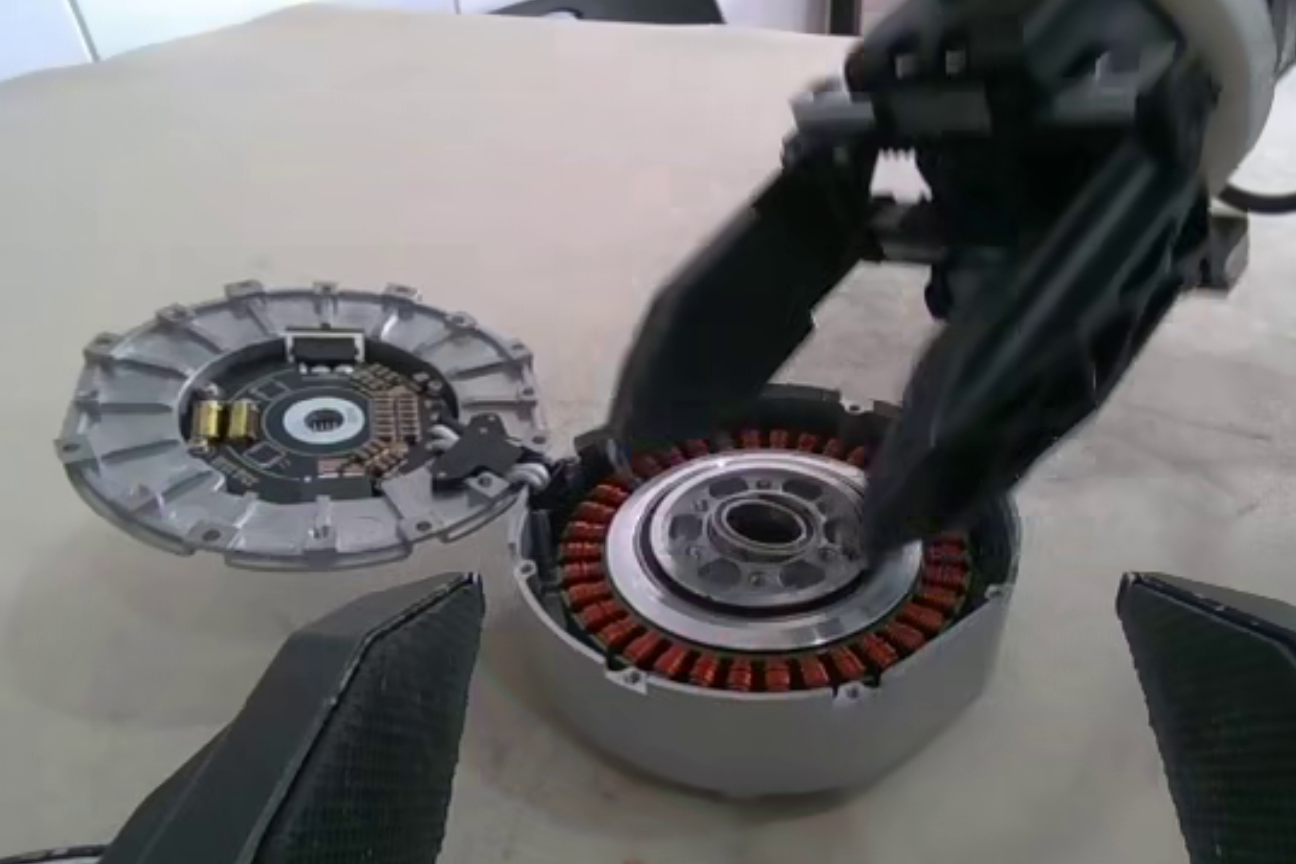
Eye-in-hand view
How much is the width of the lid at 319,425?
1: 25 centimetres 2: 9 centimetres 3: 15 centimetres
2
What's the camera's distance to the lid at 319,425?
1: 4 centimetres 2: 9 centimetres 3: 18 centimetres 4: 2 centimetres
3
